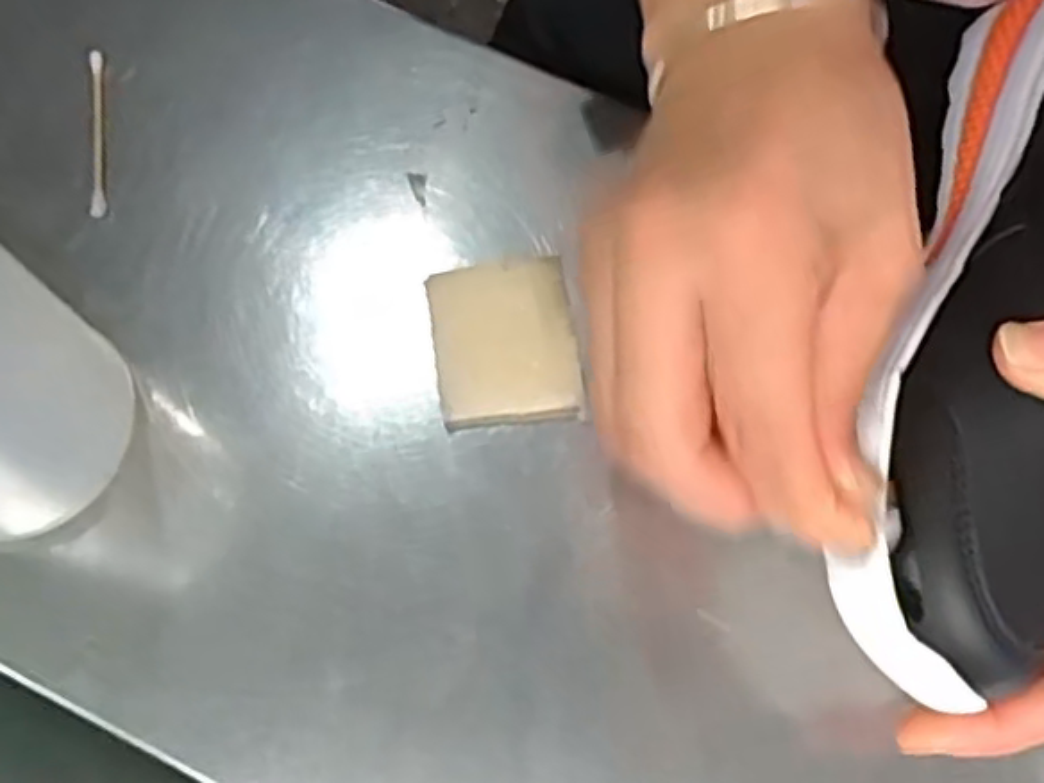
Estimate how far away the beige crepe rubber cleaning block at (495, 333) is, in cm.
34.5
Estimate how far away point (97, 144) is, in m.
0.365
